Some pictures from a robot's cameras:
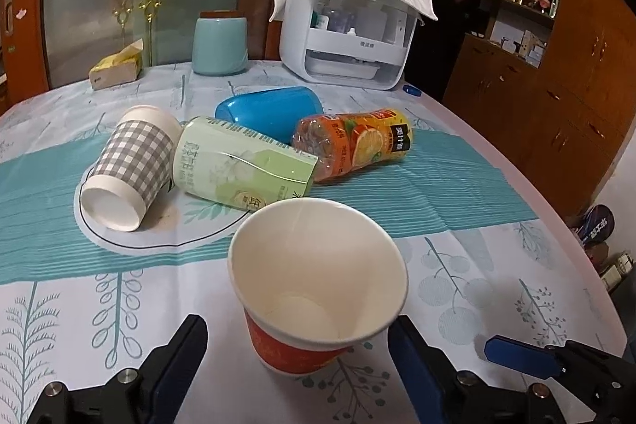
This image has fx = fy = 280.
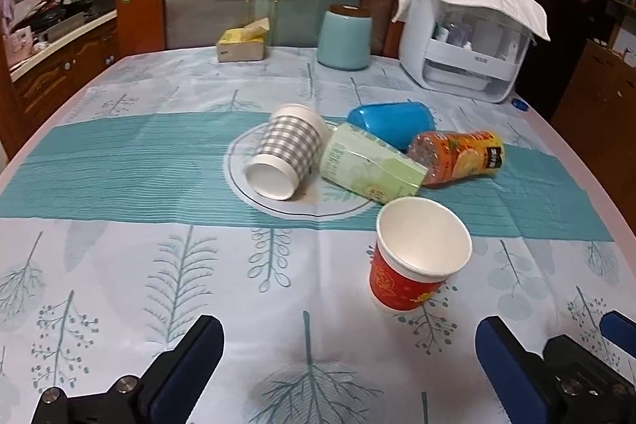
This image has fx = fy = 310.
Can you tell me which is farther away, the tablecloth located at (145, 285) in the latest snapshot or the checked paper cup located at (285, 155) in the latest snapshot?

The checked paper cup.

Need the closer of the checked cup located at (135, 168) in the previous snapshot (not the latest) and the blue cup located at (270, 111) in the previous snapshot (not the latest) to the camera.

The checked cup.

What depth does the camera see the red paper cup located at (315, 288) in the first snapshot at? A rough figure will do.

15 cm.

